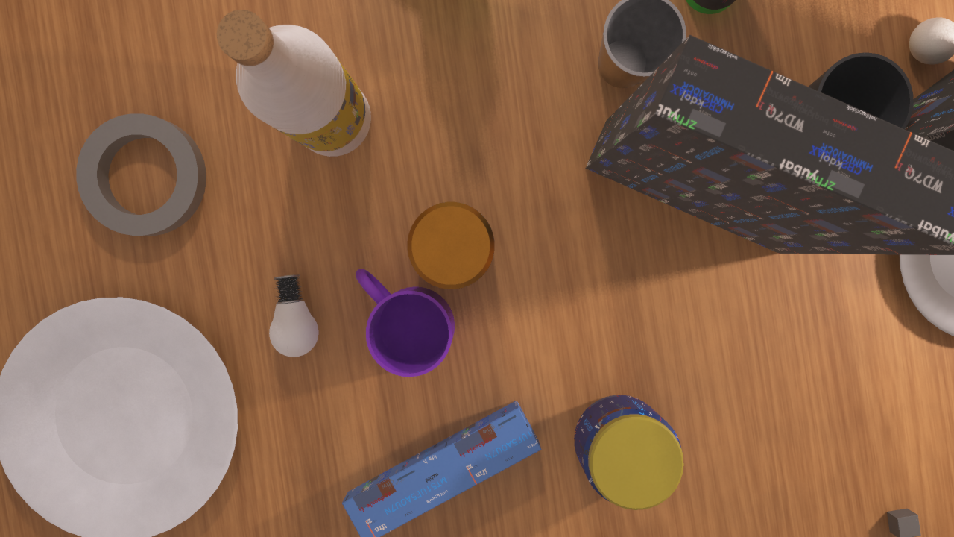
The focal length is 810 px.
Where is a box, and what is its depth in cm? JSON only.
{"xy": [441, 472], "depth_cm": 75.6}
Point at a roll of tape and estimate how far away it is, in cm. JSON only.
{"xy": [102, 158], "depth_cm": 76.9}
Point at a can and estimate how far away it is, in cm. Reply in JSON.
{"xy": [451, 245], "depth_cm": 68.0}
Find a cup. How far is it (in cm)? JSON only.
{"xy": [639, 40], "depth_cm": 77.3}
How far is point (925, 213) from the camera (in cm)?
47.6
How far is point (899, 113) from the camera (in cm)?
69.2
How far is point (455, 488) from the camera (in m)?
0.76
